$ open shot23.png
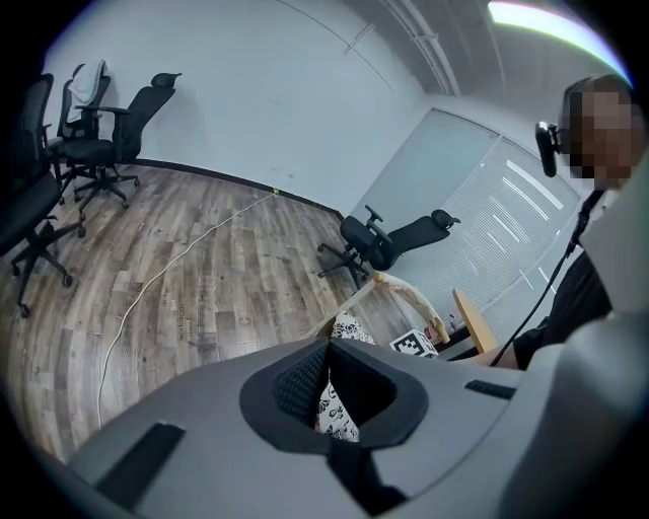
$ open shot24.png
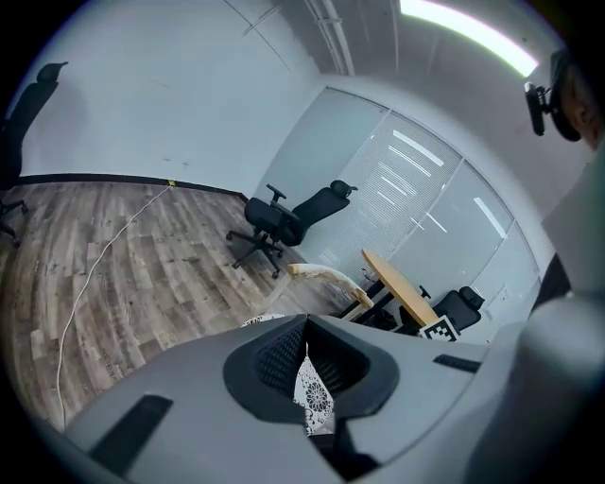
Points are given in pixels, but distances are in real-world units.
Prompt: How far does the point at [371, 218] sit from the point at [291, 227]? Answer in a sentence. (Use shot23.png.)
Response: Measured point to point, the point at [291, 227] and the point at [371, 218] are 0.9 metres apart.

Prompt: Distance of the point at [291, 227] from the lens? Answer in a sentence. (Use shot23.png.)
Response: From the lens, the point at [291, 227] is about 1.7 metres away.

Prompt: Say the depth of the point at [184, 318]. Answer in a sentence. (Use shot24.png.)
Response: The z-distance from the camera to the point at [184, 318] is 0.6 metres.

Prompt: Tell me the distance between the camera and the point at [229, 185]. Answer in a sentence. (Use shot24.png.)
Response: The distance between the camera and the point at [229, 185] comes out to 2.0 metres.

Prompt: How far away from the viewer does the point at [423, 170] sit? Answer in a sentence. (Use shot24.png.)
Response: The point at [423, 170] sits 1.3 metres from the camera.

